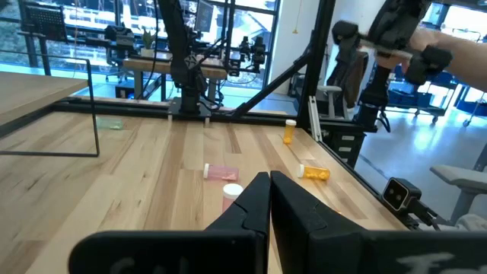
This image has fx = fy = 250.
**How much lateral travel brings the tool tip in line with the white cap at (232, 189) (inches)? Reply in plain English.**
The sideways correction needed to align the end effector with the white cap at (232, 189) is 1.1 inches to the left.

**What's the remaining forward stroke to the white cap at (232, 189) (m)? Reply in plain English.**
The fingertips would draw even with the white cap at (232, 189) after a forward move of 0.184 meters.

